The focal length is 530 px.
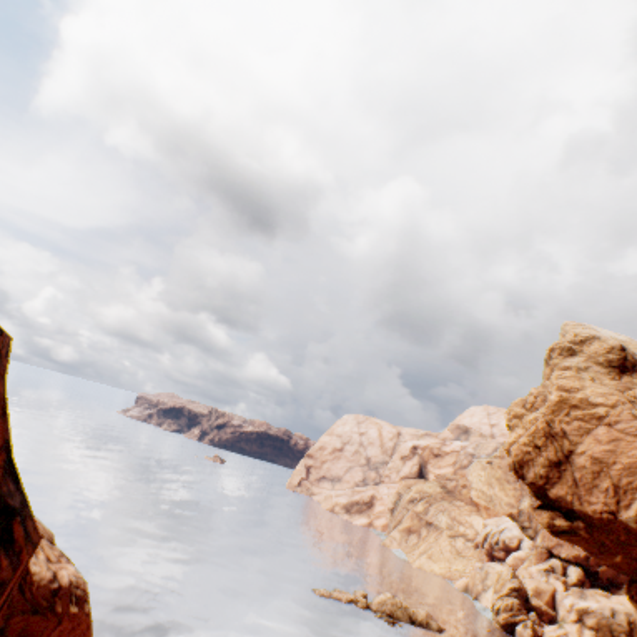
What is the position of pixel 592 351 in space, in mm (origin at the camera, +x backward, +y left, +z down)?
(-70282, -32256, 4293)

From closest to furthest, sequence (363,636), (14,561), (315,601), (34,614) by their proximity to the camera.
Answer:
(14,561)
(34,614)
(363,636)
(315,601)

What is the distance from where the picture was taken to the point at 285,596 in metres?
66.3

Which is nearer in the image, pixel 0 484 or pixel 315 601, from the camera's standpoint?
pixel 0 484

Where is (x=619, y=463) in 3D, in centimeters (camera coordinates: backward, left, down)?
(-5372, -2711, 1360)

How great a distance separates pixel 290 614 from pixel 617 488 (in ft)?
120

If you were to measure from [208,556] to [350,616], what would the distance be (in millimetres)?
20459

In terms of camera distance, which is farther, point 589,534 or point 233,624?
point 589,534

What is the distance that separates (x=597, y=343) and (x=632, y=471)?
70.7 ft

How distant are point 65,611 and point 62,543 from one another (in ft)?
181

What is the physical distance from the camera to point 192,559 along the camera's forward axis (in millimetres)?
68714

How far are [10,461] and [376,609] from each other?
73578mm

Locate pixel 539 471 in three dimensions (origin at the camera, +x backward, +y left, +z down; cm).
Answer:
(-6024, -2271, 1645)

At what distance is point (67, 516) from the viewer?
229 feet

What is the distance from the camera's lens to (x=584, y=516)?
185 feet

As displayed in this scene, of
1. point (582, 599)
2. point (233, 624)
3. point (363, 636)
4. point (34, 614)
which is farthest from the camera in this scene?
point (582, 599)

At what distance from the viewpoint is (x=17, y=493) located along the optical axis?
25.6ft

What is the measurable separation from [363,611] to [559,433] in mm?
34283

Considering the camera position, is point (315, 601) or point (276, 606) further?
point (315, 601)

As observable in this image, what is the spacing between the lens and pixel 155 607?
50.9 metres

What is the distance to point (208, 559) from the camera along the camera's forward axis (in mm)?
70870

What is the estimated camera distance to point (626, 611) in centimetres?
8070

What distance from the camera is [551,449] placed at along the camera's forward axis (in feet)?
196
